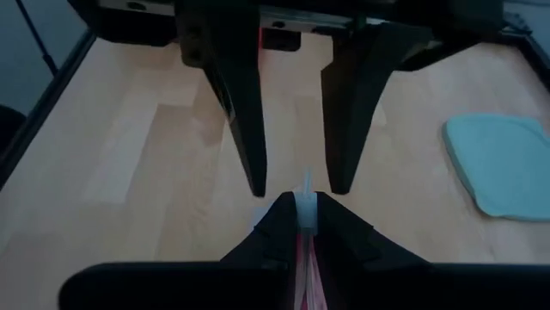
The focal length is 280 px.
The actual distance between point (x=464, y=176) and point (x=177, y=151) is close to 34.3cm.
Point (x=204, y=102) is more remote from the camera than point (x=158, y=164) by 5.5cm.
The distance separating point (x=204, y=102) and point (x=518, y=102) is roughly 48.0cm.
